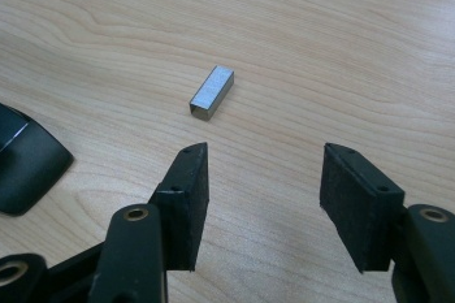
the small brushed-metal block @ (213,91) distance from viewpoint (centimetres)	17
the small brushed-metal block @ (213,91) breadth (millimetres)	15
